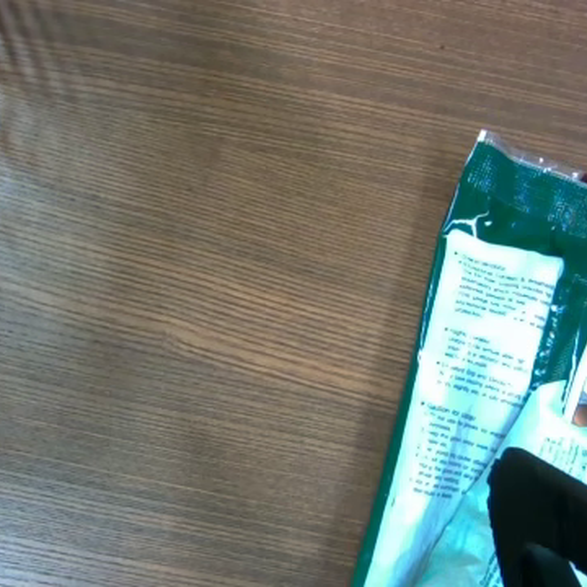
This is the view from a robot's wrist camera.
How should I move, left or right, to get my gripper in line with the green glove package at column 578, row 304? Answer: Right.
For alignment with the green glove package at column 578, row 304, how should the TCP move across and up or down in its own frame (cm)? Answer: Right by 16cm, down by 3cm.
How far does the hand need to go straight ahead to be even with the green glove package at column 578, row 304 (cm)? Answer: 14cm.
